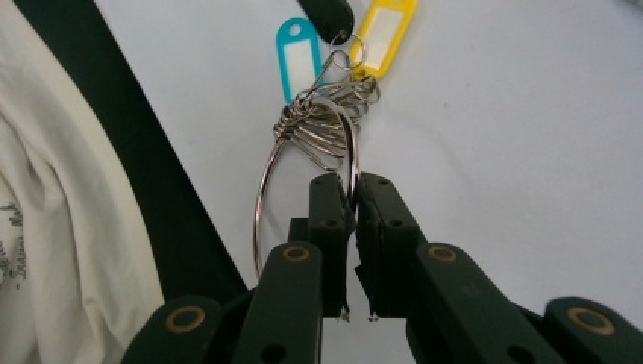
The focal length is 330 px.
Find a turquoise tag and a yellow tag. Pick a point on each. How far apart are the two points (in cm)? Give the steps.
Turquoise tag: pixel (299, 47), depth ~ 17.0 cm
Yellow tag: pixel (385, 29), depth ~ 15.8 cm
Gap across the image ~ 4.3 cm
Depth gap = 17.0 - 15.8 = 1.2 cm
Straight-line distance = sqrt(gap across the image**2 + depth gap**2) = sqrt(4.3**2 + 1.2**2) = 4.5 cm
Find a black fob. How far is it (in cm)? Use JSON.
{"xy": [328, 15], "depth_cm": 16.0}
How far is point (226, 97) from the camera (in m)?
0.18
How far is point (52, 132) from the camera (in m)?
0.27
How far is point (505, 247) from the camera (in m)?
0.16
